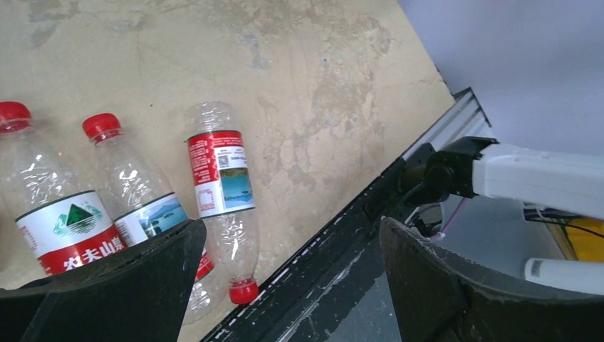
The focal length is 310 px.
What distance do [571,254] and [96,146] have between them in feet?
3.22

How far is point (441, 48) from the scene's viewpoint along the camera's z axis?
0.65 meters

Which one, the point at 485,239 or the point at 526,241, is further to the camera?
the point at 526,241

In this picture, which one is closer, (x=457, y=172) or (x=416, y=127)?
(x=457, y=172)

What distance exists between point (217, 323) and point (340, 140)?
0.31 m

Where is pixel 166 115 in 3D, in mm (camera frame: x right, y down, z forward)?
(-170, -71, 372)

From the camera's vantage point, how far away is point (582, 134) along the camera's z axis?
1.824ft

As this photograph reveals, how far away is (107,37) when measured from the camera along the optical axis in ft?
1.17

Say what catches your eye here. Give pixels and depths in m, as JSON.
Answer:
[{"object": "red-capped bottles", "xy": [214, 172], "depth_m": 0.327}]

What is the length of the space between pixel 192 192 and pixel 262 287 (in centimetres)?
14.9

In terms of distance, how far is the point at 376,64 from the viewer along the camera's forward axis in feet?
1.80

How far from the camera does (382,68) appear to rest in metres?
0.55

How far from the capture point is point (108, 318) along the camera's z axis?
0.07 m

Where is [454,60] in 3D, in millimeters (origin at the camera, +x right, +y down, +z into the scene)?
(314, -241, 644)

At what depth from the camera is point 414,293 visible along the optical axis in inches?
4.05

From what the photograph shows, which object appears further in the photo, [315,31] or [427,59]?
[427,59]

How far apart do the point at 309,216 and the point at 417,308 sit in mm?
340

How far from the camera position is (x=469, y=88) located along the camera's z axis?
661 millimetres
